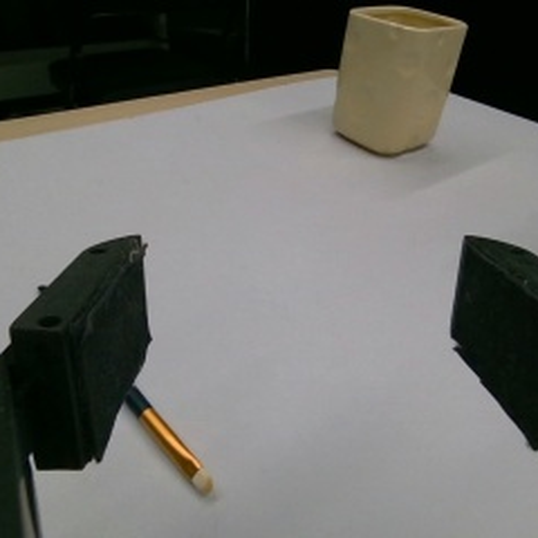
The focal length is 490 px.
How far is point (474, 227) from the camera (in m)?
0.37
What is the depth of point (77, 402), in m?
0.07
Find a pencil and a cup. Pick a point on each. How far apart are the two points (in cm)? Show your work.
Pencil: pixel (167, 440), depth ≈ 19.5 cm
Cup: pixel (402, 39), depth ≈ 38.4 cm
Difference in the image plane ≈ 29.0 cm
Depth difference = 38.4 - 19.5 = 18.9 cm
Distance = √(difference in the image plane² + depth difference²) = √(29.0² + 18.9²) = 34.6 cm
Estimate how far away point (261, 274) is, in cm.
29.8
